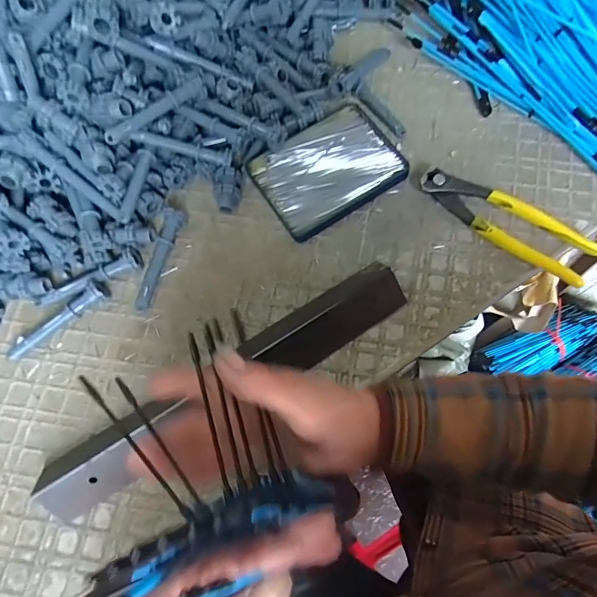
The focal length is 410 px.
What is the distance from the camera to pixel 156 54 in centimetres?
41.7

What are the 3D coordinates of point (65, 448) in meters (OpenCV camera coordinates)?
(-0.185, 0.126, 0.352)

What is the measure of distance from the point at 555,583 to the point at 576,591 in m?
0.019

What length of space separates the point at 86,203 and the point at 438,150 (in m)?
0.323

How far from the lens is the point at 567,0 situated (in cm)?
37.4

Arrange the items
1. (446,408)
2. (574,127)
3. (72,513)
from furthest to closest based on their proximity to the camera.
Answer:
(574,127), (72,513), (446,408)

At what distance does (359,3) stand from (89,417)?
48.7cm

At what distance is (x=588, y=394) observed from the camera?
0.808 ft

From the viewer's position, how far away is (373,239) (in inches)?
14.91

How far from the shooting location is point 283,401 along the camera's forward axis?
215mm

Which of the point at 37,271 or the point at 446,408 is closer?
the point at 446,408

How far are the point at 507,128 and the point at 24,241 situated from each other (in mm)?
442

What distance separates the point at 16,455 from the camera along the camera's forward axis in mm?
353

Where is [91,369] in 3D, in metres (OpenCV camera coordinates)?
(-0.171, 0.065, 0.372)

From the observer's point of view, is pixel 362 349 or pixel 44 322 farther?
pixel 44 322

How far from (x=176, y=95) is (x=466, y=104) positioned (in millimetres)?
272

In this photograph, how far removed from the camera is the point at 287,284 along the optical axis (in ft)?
1.235

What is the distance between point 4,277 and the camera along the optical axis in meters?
0.393

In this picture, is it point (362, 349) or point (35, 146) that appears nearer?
point (362, 349)

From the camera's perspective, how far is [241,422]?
24.8 centimetres

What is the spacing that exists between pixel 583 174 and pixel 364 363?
27.2 centimetres

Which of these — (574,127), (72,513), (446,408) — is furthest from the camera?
(574,127)

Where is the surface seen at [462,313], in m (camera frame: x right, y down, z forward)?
(0.143, 0.016, 0.340)
